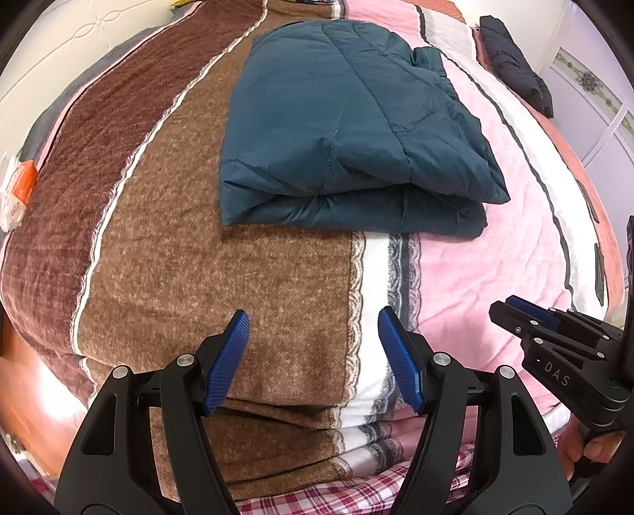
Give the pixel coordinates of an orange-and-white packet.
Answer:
(18,186)

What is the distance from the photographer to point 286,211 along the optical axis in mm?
194

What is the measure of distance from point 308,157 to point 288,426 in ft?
0.783

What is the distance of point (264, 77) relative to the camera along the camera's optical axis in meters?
0.179

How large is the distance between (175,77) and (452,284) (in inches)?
24.03

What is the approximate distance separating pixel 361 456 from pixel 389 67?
1.238 feet

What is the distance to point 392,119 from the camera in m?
0.155

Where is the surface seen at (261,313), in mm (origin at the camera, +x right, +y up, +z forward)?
(-47, -51, 203)

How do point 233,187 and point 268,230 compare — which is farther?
point 268,230

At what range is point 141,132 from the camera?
10.53 inches

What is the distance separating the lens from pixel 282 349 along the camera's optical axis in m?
0.196

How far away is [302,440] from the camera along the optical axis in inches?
7.32

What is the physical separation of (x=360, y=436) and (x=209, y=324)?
188 millimetres

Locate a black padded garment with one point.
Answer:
(516,75)

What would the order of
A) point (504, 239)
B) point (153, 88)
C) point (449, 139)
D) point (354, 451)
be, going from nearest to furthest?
1. point (449, 139)
2. point (354, 451)
3. point (504, 239)
4. point (153, 88)

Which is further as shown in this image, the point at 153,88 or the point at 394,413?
the point at 153,88

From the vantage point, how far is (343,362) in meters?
0.199

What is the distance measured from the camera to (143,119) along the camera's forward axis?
28.1 centimetres

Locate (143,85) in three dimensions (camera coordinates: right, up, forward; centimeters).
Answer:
(-37.9, 37.3, 33.0)

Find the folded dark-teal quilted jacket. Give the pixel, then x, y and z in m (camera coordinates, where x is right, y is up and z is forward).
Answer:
(341,130), at (0.018, 0.086, 0.152)
